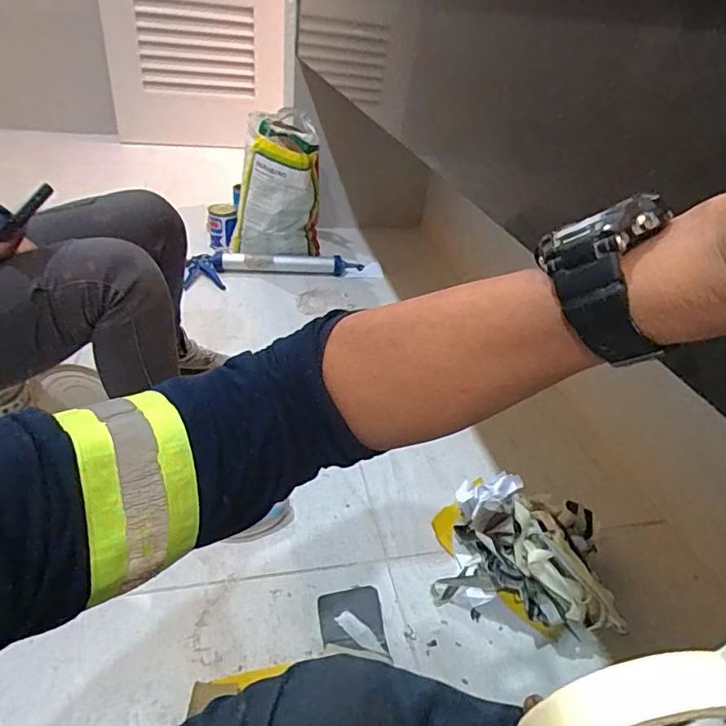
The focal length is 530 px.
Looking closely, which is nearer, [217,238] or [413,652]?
[413,652]

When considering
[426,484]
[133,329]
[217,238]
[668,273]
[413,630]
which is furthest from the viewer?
[217,238]

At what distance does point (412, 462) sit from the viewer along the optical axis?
1098 millimetres

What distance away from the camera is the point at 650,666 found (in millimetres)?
189

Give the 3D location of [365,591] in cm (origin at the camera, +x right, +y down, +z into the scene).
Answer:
(0.4, 35.4, 82.0)

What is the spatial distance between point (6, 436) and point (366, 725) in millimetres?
441

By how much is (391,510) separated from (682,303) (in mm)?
838

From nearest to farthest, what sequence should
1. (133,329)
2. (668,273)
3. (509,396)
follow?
(668,273) → (509,396) → (133,329)

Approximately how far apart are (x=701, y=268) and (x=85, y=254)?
71.7 centimetres

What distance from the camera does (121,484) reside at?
0.24m

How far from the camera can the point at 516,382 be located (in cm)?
25.6

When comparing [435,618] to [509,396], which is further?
[435,618]

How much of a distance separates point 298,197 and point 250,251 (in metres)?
0.24

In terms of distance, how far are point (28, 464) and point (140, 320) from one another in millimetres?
518

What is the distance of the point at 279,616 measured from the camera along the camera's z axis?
0.79 metres

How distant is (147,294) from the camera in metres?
0.67

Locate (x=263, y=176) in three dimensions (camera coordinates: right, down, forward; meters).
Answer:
(-0.304, -0.572, 1.626)

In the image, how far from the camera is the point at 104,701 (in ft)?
2.20

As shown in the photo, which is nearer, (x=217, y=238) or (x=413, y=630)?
(x=413, y=630)

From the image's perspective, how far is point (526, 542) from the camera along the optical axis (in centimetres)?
79.9

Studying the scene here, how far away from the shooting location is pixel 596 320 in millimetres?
220

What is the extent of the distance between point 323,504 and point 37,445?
78.0cm

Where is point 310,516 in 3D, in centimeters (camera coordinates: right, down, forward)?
(-9.4, 27.6, 94.9)
